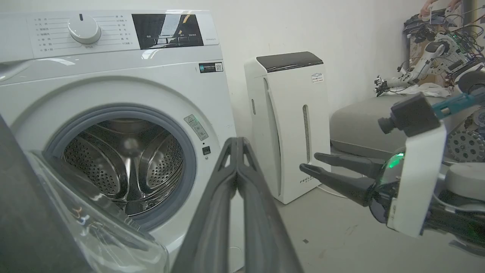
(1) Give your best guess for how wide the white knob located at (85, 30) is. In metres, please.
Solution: approximately 0.053 m
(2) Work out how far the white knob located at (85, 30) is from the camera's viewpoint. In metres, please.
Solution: approximately 0.352 m
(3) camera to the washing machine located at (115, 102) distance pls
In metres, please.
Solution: approximately 0.414 m
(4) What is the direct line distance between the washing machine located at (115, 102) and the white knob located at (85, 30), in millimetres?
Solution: approximately 151 mm
